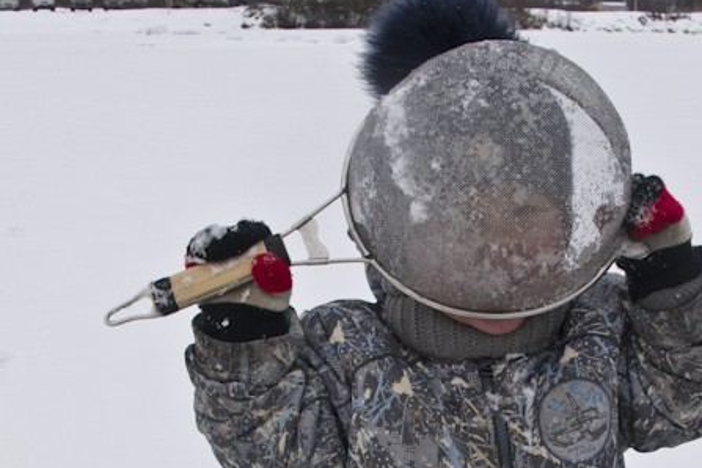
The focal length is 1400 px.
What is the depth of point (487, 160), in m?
1.146
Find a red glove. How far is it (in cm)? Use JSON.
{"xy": [654, 219], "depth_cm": 122.4}
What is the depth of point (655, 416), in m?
1.335
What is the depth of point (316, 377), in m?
1.291
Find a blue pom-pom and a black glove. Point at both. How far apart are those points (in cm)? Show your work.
Blue pom-pom: pixel (427, 29), depth ~ 129.1 cm
Black glove: pixel (247, 297), depth ~ 121.7 cm
Gap across the image ~ 29.9 cm
Depth gap = 129.1 - 121.7 = 7.4 cm
Distance = sqrt(gap across the image**2 + depth gap**2) = sqrt(29.9**2 + 7.4**2) = 30.8 cm
